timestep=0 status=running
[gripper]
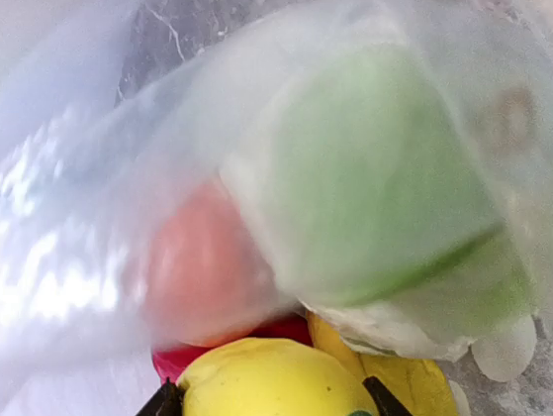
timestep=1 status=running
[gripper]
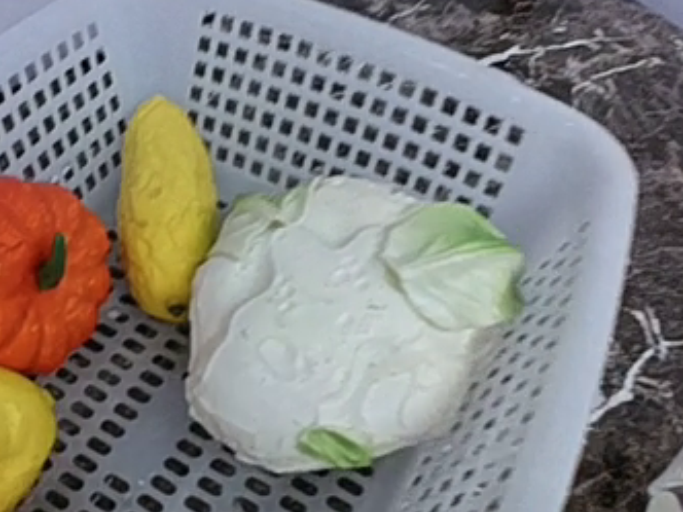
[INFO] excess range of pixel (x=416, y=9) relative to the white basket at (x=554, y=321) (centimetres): 31.6
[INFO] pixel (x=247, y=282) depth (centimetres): 25.3
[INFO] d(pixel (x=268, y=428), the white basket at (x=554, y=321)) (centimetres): 10.3
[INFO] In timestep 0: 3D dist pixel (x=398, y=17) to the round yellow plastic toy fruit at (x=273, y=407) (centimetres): 16.9
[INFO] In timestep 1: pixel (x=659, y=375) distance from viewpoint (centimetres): 34.0
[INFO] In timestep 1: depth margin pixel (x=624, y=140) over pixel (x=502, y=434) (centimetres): 25.8
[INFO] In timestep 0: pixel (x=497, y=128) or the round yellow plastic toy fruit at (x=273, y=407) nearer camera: round yellow plastic toy fruit at (x=273, y=407)
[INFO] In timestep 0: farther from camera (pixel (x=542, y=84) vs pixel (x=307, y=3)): pixel (x=307, y=3)
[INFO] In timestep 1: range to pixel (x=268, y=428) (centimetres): 22.9
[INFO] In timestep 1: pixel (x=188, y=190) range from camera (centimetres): 29.9
